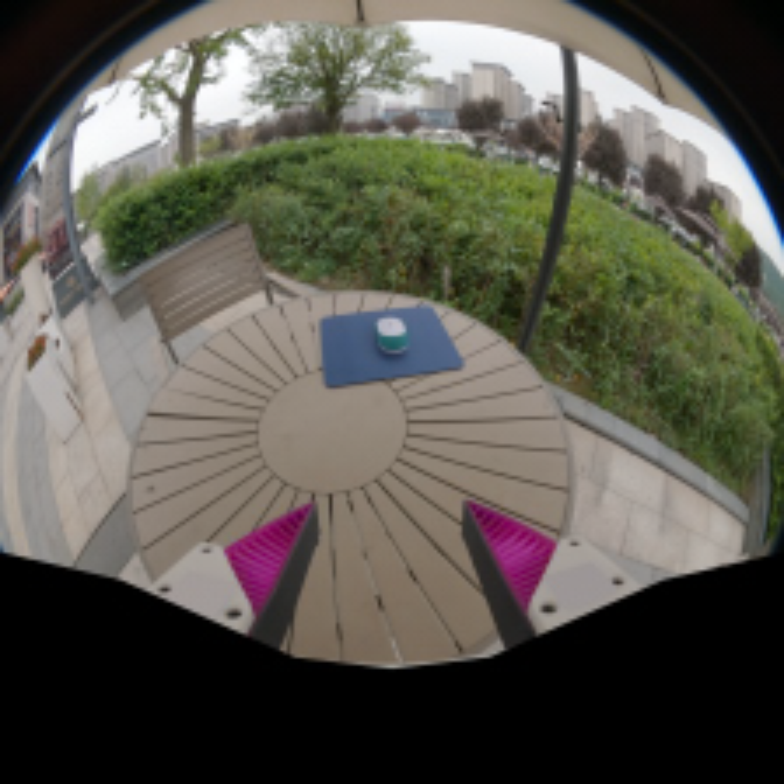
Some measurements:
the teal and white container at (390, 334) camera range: 561 millimetres
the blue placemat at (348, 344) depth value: 592 millimetres
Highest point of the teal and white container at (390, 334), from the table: 38 millimetres
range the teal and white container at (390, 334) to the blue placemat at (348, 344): 89 millimetres
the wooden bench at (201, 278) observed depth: 885 millimetres
